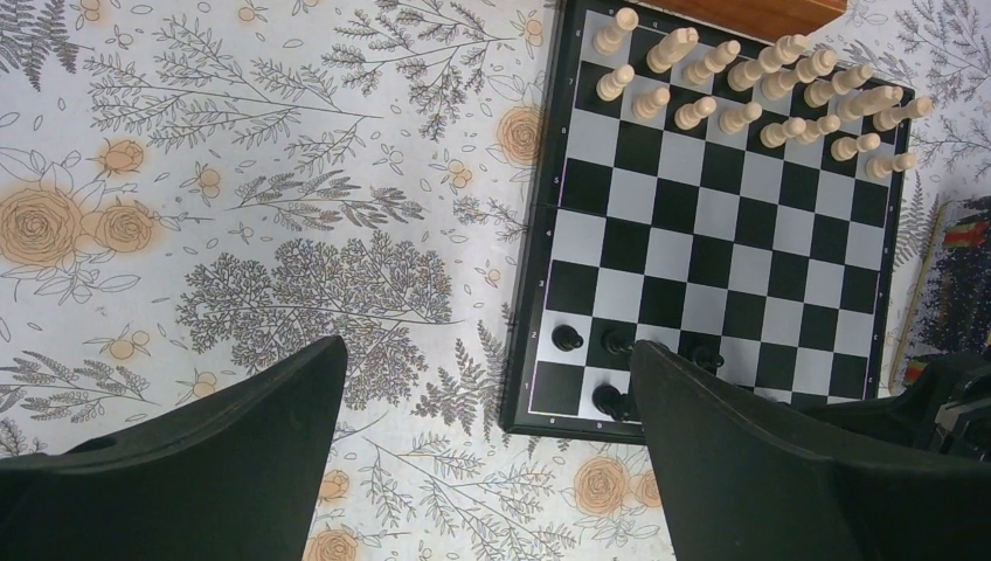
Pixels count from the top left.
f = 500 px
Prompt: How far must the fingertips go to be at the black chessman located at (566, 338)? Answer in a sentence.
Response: That's about 6.6 inches.

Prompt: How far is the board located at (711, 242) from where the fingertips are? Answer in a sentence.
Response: The gap is 9.5 inches.

